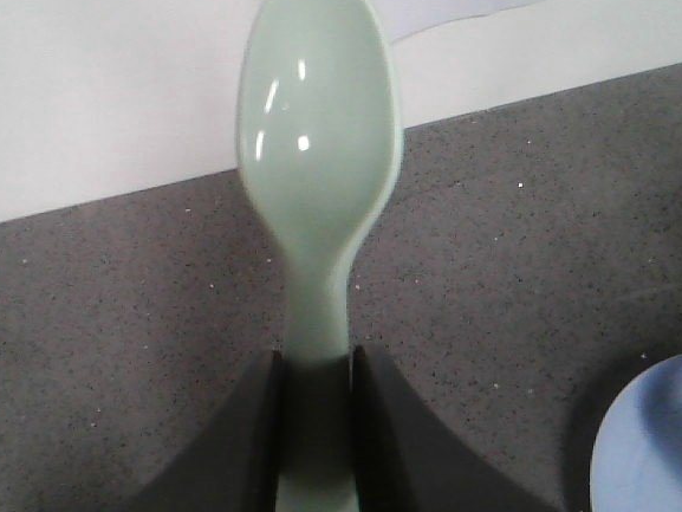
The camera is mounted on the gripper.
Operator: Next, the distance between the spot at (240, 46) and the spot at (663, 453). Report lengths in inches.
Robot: 15.8in
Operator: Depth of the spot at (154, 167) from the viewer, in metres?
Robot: Looks like 0.525m.
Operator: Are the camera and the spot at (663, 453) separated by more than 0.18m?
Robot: yep
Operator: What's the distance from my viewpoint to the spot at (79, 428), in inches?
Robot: The depth is 16.1in.
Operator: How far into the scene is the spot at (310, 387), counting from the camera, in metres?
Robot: Maybe 0.111m.
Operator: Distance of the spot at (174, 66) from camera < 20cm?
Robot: nope
